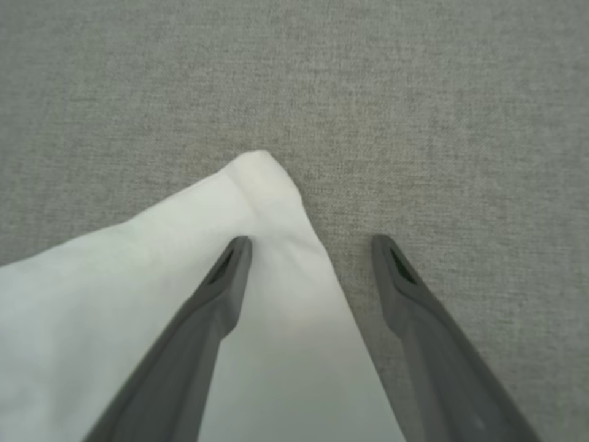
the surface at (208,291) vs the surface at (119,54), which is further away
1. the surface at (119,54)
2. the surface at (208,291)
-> 1
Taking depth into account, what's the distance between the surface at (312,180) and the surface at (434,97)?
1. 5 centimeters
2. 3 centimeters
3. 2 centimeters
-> 1
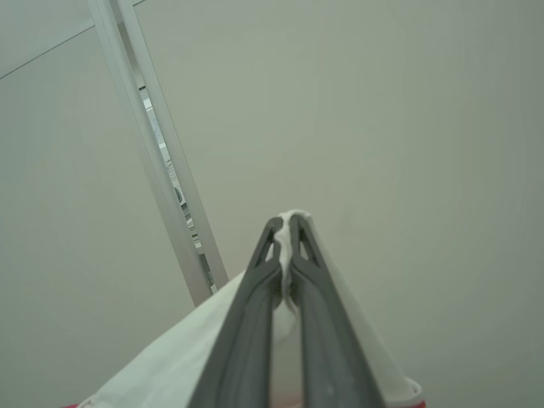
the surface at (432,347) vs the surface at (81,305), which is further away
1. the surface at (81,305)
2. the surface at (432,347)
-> 1
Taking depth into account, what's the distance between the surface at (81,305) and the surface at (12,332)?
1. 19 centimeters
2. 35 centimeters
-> 1
